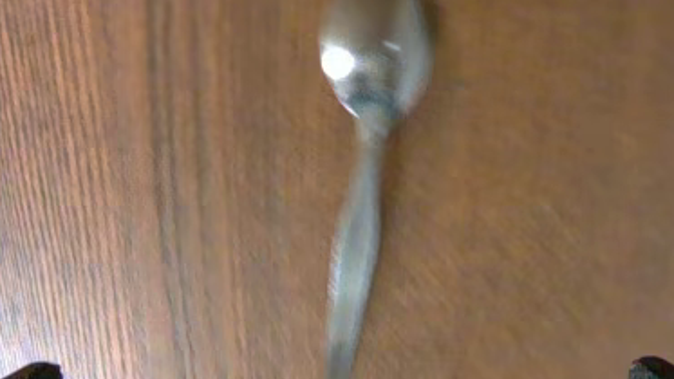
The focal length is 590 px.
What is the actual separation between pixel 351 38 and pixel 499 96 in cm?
4.7

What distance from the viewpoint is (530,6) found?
16.2 cm

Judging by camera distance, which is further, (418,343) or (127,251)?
(418,343)

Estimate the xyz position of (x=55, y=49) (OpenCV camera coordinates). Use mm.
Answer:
(-73, -36, 152)

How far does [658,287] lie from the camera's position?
19.7 centimetres

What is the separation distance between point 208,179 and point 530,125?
95mm

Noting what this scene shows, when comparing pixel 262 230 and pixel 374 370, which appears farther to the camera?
pixel 374 370

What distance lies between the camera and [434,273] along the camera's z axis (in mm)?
185

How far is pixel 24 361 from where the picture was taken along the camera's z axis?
7.04 inches

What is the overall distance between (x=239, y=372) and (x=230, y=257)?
0.134 feet

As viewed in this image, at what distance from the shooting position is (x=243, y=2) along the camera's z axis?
0.503ft

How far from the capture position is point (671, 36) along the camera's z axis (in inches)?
6.69

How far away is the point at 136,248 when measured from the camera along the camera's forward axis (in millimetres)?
171

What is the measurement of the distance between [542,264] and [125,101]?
0.14m

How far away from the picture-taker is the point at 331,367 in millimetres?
192

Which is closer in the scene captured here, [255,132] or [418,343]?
[255,132]

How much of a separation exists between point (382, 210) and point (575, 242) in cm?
6.5

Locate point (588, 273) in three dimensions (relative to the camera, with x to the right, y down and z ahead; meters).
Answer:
(0.083, 0.028, 0.192)

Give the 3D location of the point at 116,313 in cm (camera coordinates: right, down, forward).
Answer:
(-6.6, 3.7, 17.7)

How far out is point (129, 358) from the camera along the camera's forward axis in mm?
183
